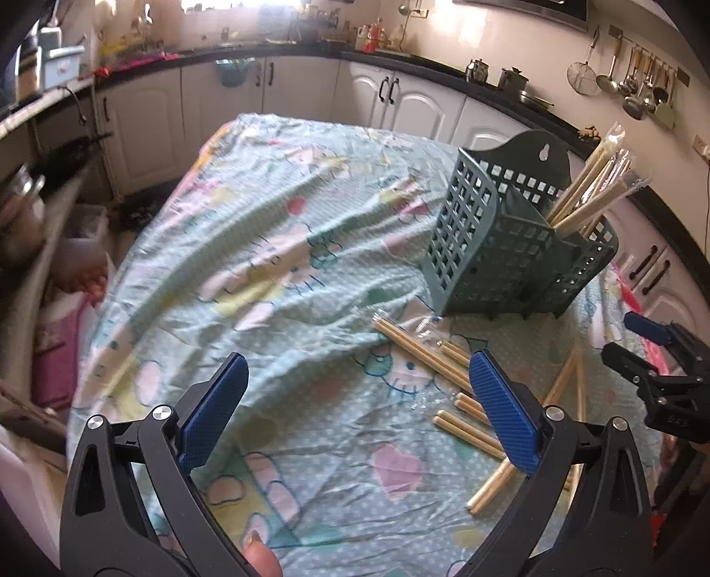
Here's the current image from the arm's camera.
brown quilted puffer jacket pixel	Brown quilted puffer jacket not found.
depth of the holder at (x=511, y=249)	17.0 centimetres.
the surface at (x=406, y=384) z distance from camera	17.8 centimetres.
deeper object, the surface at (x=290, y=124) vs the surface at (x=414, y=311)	The surface at (x=290, y=124).
